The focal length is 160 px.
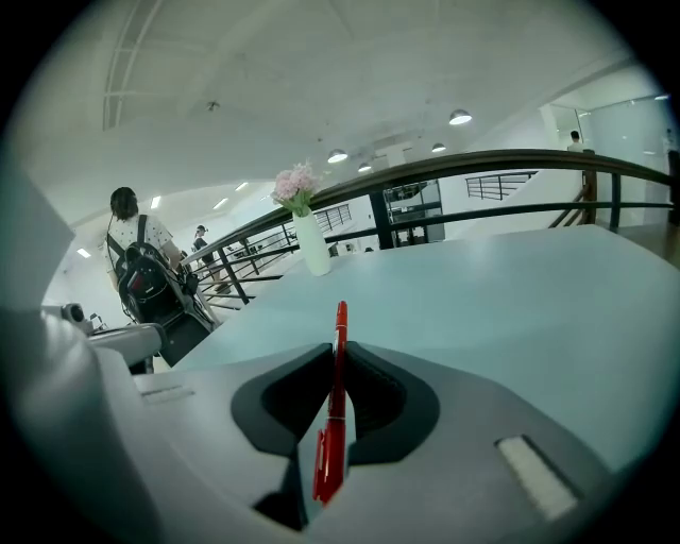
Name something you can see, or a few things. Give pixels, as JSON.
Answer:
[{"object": "pen", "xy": [332, 447]}]

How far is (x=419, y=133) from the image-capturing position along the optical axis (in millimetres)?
4694

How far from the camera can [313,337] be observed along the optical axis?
0.287 m

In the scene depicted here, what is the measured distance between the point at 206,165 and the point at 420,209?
329.56 inches

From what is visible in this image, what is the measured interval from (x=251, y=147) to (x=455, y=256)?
422.0 cm

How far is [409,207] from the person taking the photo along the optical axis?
7.612 m

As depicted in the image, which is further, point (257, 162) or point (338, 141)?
point (338, 141)

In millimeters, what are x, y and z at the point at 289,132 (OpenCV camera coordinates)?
(-1208, -3186, 3074)

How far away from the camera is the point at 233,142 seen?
242.0 cm

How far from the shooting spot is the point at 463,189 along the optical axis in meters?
5.901

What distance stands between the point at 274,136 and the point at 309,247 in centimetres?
408.7

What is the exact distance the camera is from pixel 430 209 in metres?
7.209

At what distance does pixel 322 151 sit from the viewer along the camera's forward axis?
14.543ft

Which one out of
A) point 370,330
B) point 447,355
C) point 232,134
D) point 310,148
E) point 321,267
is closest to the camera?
point 447,355

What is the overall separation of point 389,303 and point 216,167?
409.8 cm

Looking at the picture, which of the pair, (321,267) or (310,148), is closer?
(321,267)

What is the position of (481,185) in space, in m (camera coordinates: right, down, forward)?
(5.447, -3.136, 4.634)

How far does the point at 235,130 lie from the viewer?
2.221 meters
